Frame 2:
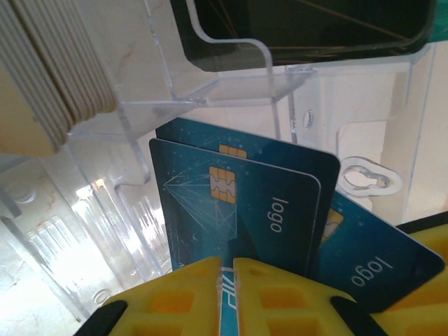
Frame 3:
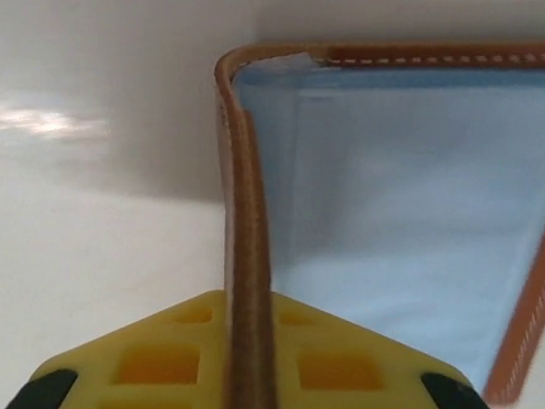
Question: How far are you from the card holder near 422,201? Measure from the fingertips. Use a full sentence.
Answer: The straight-line distance between the gripper tips and the card holder near 422,201 is 4.4 centimeters.

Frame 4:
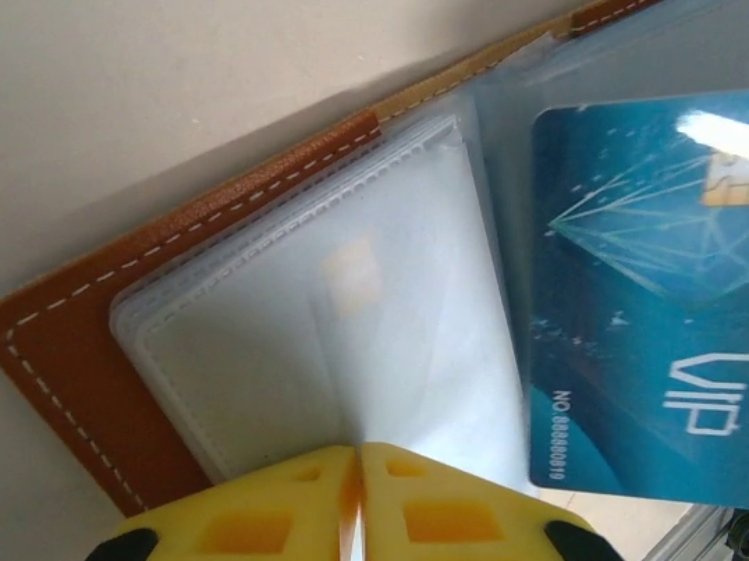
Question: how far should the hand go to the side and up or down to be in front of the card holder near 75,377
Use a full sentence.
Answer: To line the gripper up with the card holder near 75,377, it should move 3.6 centimeters to the left and 2.8 centimeters up.

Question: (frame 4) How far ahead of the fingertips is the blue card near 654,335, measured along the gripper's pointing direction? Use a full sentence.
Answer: Along the gripper's pointing direction, the blue card near 654,335 lies ahead of the fingertips by 0.8 centimeters.

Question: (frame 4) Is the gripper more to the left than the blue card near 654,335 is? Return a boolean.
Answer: true

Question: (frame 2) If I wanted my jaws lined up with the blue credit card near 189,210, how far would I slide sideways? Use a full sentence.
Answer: Measured left/right from the fingertips, the blue credit card near 189,210 sits 1.3 centimeters to the left.

